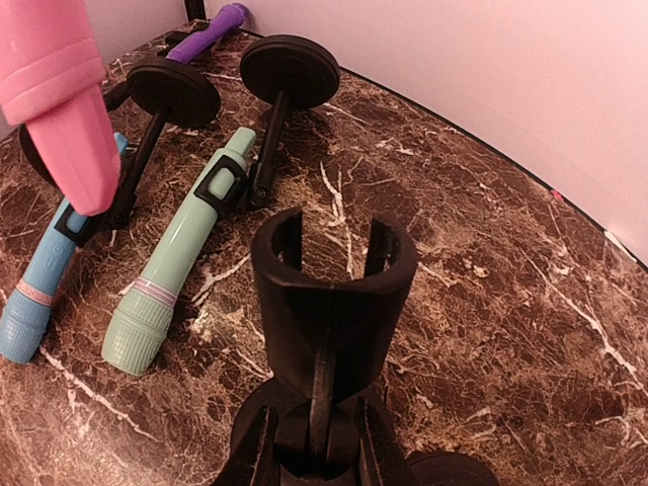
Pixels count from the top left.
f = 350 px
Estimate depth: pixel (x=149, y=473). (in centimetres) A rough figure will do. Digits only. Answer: 20
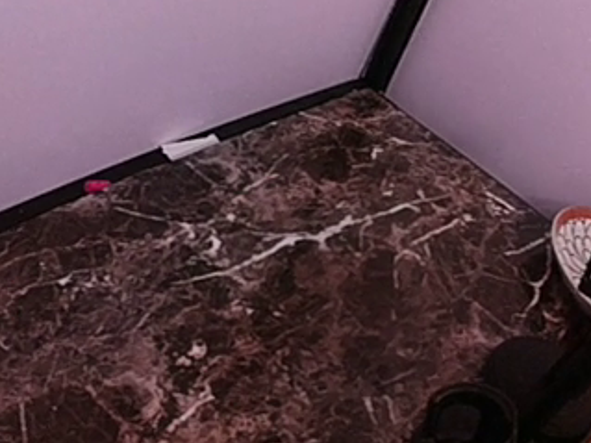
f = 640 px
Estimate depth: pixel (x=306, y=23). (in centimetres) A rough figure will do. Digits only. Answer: 67
